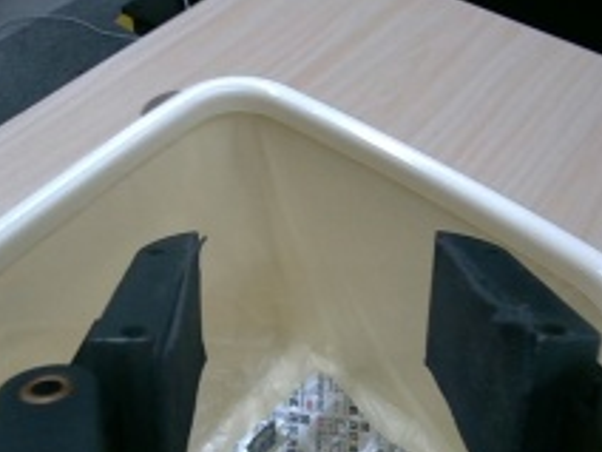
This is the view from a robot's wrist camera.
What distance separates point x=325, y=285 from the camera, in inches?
10.1 in.
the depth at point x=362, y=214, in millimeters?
213 mm.
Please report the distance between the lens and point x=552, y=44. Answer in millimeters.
482 mm.
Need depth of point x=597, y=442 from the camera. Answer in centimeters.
7.1 cm.
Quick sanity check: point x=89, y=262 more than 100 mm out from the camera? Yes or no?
Yes.
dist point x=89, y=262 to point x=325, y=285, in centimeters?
10.2 cm.
